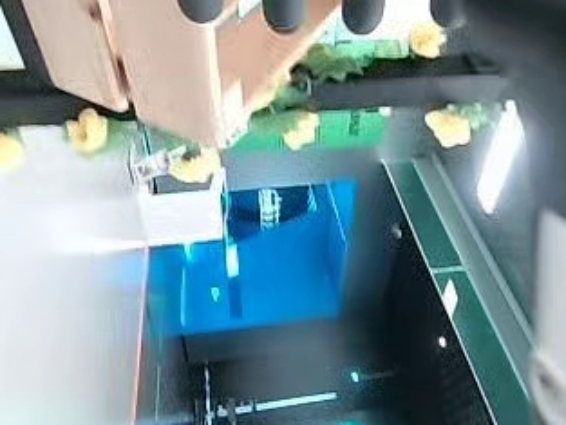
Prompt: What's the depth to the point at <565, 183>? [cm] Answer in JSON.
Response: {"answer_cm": 6.8}

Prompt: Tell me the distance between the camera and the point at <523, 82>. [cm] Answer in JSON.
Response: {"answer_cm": 6.5}

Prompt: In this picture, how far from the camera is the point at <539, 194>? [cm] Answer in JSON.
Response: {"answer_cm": 7.3}

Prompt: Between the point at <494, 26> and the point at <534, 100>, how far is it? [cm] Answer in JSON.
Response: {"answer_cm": 1.0}

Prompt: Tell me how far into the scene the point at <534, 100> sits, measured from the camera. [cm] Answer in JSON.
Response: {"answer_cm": 6.6}

